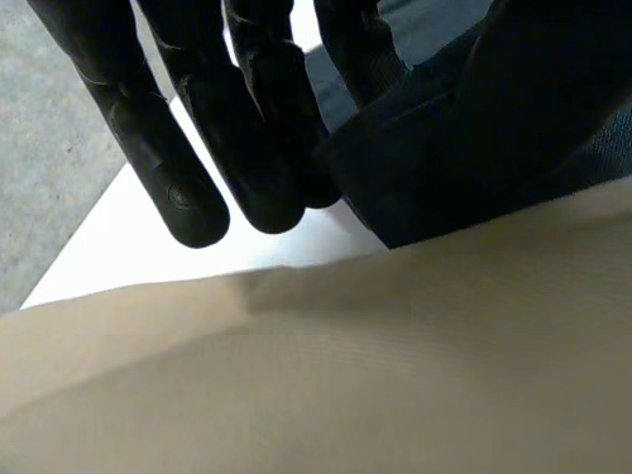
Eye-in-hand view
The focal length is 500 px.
Report the depth value at the spot at (27, 89). Answer in a sentence.

The range from the camera to the spot at (27, 89) is 47 centimeters.

Depth of the spot at (76, 252) from the viewer? Answer in a sentence.

From the viewpoint of this photo, the spot at (76, 252) is 47 centimeters away.

30 centimeters — is the spot at (4, 243) closer than that to the camera? (yes/no)

no

Depth to the spot at (77, 105), please. Answer in a sentence.

The spot at (77, 105) lies at roughly 50 centimeters from the camera.

Could you estimate how far the spot at (52, 281) is from the camera? Answer in a sentence.

As far as I can tell, the spot at (52, 281) is 47 centimeters from the camera.

what is distance of the spot at (41, 29) to the camera
Answer in a sentence.

The distance from the camera to the spot at (41, 29) comes out to 47 centimeters.

Give me the range from the camera to the spot at (14, 140). Answer in a sentence.

The spot at (14, 140) has a depth from the camera of 47 centimeters.

